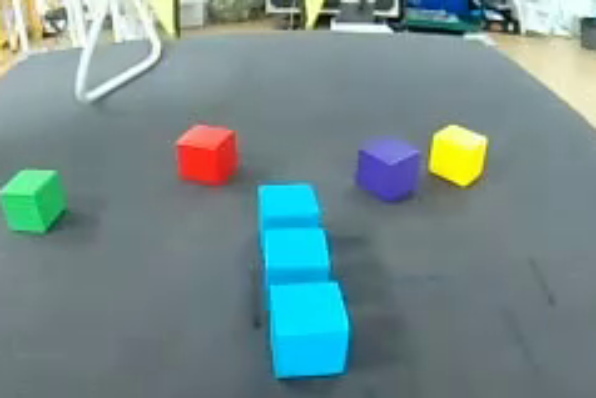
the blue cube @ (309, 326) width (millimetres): 32
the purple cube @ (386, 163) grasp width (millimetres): 42
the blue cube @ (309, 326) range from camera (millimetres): 211
